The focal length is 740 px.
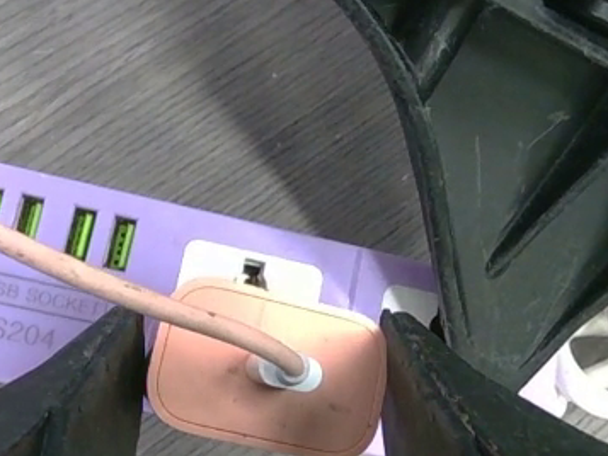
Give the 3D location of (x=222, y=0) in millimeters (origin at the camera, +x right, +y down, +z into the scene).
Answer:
(-24, -67, 218)

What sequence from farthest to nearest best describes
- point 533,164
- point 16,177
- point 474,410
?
point 16,177
point 533,164
point 474,410

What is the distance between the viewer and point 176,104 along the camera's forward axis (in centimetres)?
20.9

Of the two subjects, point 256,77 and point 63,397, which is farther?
point 256,77

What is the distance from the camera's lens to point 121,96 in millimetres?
206

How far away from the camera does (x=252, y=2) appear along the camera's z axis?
220mm

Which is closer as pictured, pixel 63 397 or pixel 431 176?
pixel 63 397

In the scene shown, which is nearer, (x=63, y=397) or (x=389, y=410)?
(x=63, y=397)

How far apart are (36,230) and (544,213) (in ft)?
0.364

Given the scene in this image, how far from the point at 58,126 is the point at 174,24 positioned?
4.5cm

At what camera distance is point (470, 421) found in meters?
0.088

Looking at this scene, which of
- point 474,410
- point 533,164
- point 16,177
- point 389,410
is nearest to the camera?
point 474,410

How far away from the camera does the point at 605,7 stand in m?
0.110

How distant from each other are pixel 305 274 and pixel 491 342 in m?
0.045

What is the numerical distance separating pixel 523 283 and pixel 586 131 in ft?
0.110

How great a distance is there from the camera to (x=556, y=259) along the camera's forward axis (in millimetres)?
153

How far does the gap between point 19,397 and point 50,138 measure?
120 mm

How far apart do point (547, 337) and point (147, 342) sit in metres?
0.085

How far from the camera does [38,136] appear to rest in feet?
0.654

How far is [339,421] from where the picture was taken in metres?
0.130

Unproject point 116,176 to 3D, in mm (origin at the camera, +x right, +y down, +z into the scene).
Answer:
(-52, -14, 202)

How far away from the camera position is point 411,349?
0.116 metres

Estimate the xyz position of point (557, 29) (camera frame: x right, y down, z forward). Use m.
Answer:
(0.040, -0.031, 0.119)
